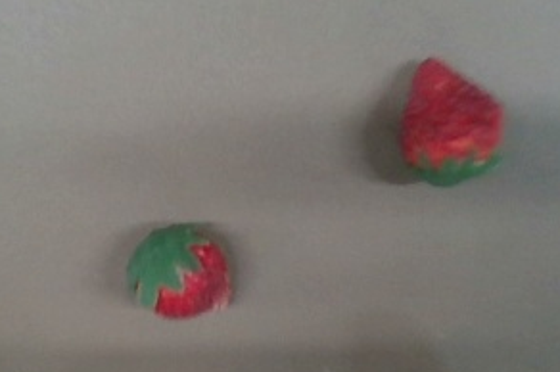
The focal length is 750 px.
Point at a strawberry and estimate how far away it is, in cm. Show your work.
Pixel: (179, 267)
Endpoints: (129, 271), (229, 271)
Span in pixels = 229 - 129 = 100 px
True span ~ 3.3 cm
Depth = focal length * true span / span in pixels = 750 * 3.3 / 100 = 24.8 cm
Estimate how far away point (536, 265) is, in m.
0.26
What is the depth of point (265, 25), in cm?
23.9
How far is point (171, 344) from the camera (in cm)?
27.3
